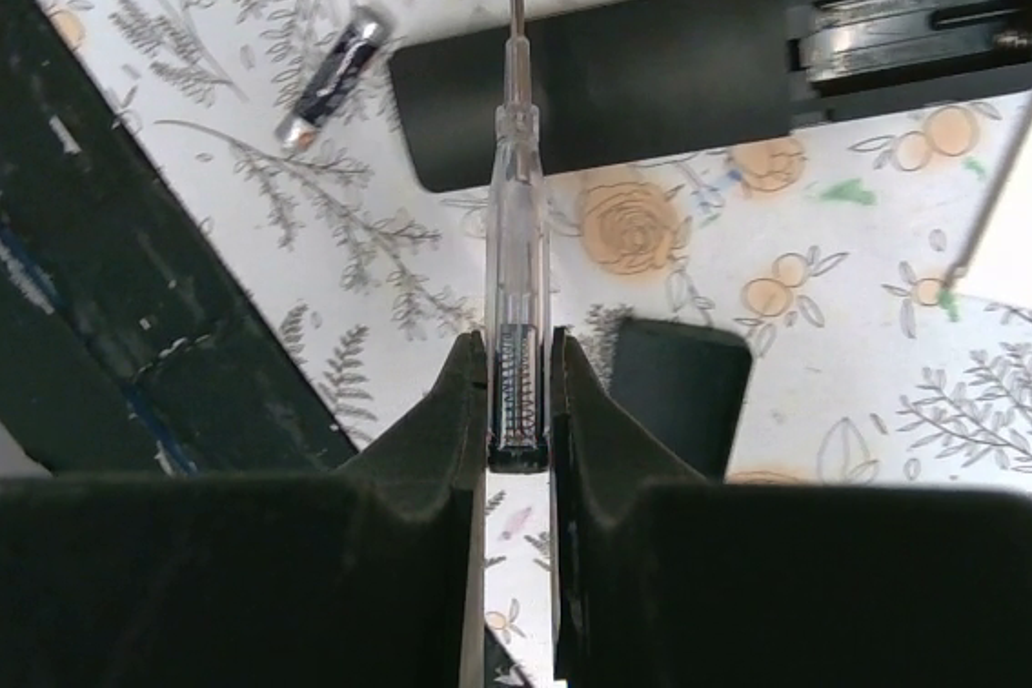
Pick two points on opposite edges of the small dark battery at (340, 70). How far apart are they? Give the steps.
Real size ~ 4.4 cm
Edges: (289, 150), (379, 12)
Size in pixels = sqrt((379 - 289)**2 + (150 - 12)**2) = 165 px
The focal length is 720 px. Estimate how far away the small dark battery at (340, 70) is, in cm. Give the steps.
Distance from the camera = focal length * real size / size in pixels = 720 * 4.4 / 165 = 19.2 cm
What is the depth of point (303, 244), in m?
0.212
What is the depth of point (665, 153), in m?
0.175
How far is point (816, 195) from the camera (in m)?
0.184
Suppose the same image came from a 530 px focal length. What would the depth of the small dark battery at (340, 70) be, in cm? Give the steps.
Distance from the camera = focal length * real size / size in pixels = 530 * 4.4 / 165 = 14.1 cm
